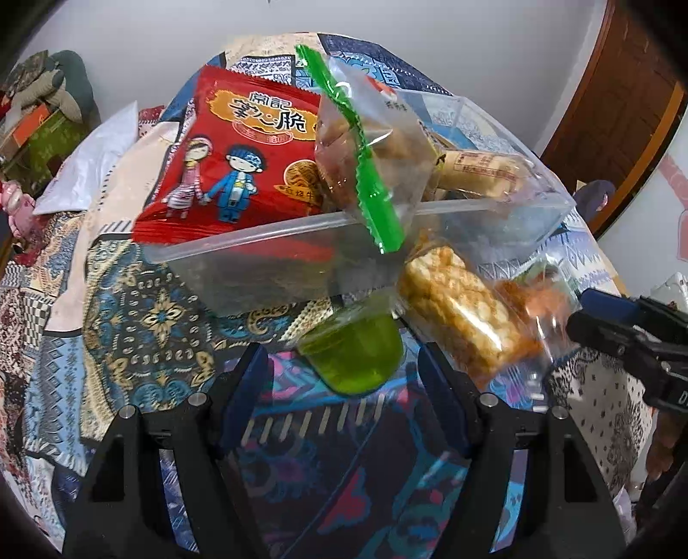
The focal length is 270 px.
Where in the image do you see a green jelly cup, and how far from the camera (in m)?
[356, 357], 0.120 m

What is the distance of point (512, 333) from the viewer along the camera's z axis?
0.353ft

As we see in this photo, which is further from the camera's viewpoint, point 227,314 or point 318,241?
point 227,314

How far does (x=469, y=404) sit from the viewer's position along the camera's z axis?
7.0 centimetres

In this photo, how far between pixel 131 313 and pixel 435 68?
5.267ft

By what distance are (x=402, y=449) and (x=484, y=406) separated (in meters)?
0.07

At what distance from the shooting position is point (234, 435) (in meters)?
0.07

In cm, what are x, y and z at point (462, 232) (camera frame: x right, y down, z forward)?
(6.2, -2.3, 12.7)

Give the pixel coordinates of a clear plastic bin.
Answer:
(279, 253)

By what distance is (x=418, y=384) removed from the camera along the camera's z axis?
5.21 inches

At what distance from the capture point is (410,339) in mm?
146

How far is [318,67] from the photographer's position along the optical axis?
6.7 cm

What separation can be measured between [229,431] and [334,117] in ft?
0.36

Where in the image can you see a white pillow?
(95, 158)

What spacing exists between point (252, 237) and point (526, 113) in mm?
2134

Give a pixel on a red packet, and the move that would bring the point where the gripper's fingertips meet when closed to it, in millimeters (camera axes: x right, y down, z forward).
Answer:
(240, 163), offset (-45, -84, -30)

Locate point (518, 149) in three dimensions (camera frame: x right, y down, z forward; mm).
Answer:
(142, -105, 163)

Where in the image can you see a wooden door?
(623, 107)

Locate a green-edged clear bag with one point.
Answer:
(365, 142)

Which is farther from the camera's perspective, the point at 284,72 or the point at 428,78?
the point at 428,78

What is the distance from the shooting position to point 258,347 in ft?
0.34

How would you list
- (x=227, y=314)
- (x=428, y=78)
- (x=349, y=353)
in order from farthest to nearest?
(x=428, y=78) > (x=227, y=314) > (x=349, y=353)

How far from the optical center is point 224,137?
9.9 cm
